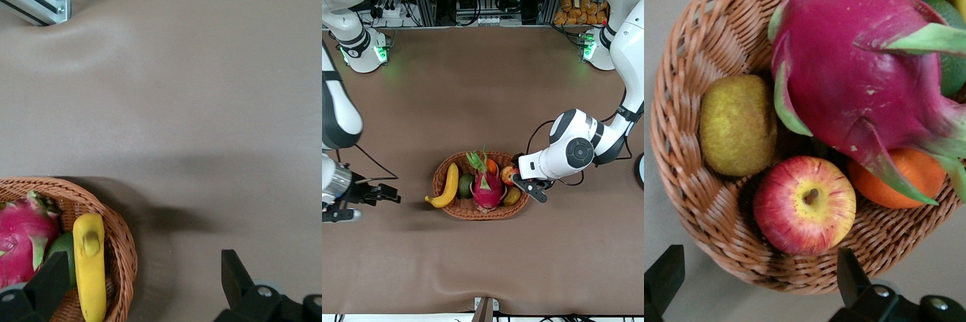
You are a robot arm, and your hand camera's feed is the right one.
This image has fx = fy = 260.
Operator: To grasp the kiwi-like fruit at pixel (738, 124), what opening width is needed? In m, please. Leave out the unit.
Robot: 0.050
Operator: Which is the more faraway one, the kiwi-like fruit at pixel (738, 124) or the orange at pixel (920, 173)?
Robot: orange
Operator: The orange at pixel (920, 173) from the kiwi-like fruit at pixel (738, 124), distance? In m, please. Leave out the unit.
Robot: 0.136
